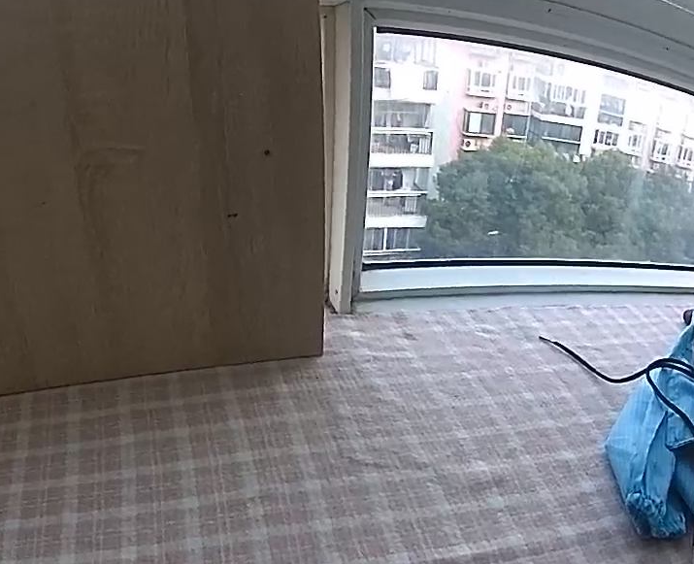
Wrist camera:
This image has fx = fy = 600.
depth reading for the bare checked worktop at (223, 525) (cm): 39.9
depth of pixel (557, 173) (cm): 75.4
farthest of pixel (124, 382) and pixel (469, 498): pixel (124, 382)
